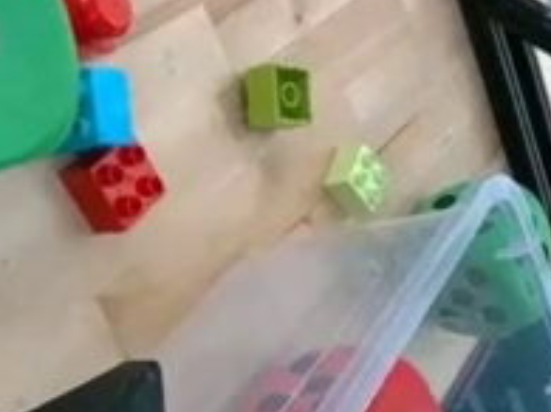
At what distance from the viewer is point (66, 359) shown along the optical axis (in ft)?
1.30

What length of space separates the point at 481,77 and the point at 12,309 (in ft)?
1.54

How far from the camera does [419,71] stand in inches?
25.76

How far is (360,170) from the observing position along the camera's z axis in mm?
550

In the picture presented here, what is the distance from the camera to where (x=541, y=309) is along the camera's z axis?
0.44 metres

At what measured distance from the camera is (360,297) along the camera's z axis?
1.213 feet

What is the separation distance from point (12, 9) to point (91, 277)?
14.6cm

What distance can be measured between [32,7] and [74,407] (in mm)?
232

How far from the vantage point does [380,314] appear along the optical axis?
33.4cm

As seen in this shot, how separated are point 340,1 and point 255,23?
90 millimetres

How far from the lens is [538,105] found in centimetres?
77.0

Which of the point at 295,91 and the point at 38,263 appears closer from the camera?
the point at 38,263

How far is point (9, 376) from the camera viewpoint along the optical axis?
375 mm

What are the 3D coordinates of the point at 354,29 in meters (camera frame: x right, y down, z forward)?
(0.053, -0.113, 0.592)

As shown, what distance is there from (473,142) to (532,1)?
0.12 meters

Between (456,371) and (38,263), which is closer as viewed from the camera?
(38,263)

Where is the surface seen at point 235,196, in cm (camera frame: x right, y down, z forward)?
(-1.9, -0.5, 48.9)

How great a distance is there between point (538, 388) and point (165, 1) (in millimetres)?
273

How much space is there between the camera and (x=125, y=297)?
424 millimetres

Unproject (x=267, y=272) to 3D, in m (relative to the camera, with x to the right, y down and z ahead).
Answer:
(-0.003, 0.035, 0.478)
